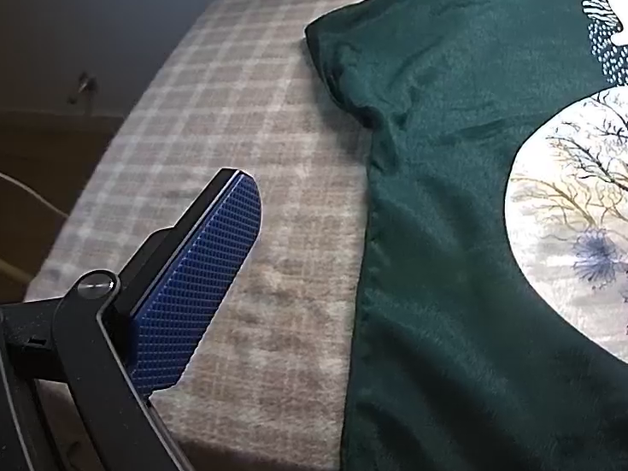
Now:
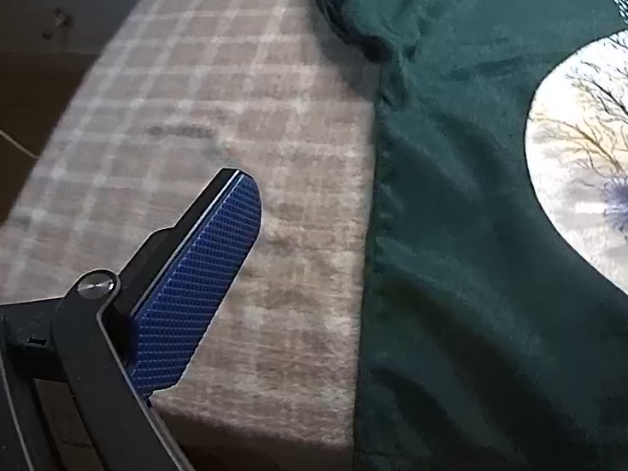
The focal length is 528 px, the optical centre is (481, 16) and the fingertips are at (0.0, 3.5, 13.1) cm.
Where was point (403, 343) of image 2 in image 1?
[385, 382]
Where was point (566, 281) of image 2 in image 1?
[533, 329]
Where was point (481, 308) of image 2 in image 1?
[454, 353]
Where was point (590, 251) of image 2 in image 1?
[558, 301]
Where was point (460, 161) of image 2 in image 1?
[442, 221]
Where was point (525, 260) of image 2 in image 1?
[497, 310]
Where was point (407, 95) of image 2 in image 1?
[397, 161]
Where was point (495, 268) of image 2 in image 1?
[469, 318]
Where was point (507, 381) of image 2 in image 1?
[474, 418]
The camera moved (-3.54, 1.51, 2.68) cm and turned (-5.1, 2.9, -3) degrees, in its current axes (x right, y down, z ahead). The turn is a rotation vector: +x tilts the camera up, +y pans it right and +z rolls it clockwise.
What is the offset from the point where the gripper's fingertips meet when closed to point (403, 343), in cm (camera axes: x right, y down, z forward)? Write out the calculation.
Match in image 1: (385, 382)
Lens distortion: too large to triangulate
Depth ≈ 21.0 cm
Right of the camera ≈ -3.6 cm
Down from the camera ≈ 15.2 cm
Offset = (right, down, depth) − fingertips = (-3.6, 15.2, 21.0) − (0.0, 3.5, 13.1) = (-3.6, 11.7, 7.9) cm
Between the fingers? no
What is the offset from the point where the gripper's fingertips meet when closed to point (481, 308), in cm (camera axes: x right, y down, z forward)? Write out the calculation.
Match in image 1: (454, 353)
Lens distortion: too large to triangulate
Depth ≈ 22.5 cm
Right of the camera ≈ 0.0 cm
Down from the camera ≈ 14.0 cm
Offset = (right, down, depth) − fingertips = (0.0, 14.0, 22.5) − (0.0, 3.5, 13.1) = (0.0, 10.5, 9.4) cm
Between the fingers? no
